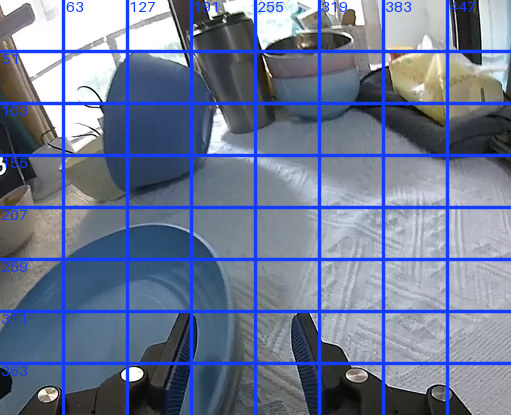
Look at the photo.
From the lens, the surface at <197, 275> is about 15 centimeters away.
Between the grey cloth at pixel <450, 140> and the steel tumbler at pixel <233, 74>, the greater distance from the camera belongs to the steel tumbler.
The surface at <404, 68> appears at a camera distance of 30 centimeters.
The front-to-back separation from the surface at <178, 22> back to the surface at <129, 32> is 108 centimeters.
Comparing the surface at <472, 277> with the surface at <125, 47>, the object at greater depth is the surface at <125, 47>.
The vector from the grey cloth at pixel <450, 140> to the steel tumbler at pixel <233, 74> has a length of 26 centimeters.
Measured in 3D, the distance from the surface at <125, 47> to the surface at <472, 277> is 215 centimeters.
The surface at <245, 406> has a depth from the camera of 12 centimeters.
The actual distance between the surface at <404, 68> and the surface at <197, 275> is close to 33 centimeters.
